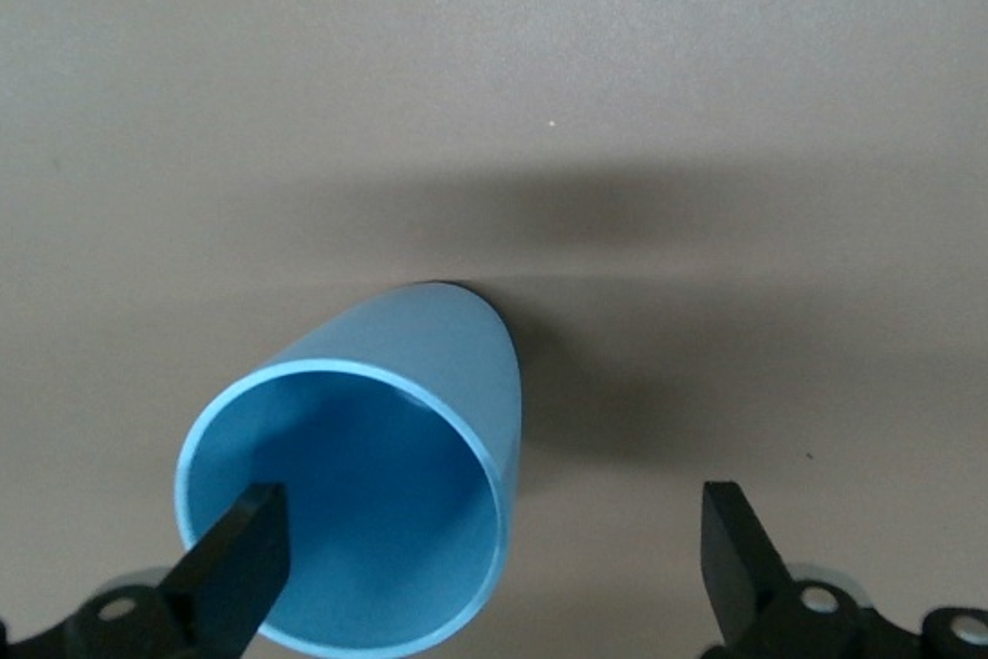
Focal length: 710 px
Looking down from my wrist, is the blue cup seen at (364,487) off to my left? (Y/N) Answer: Y
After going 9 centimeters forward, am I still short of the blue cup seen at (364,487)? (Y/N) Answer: N
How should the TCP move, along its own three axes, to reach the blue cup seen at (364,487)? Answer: 4.9 centimeters left, 2.9 centimeters down, 6.6 centimeters forward
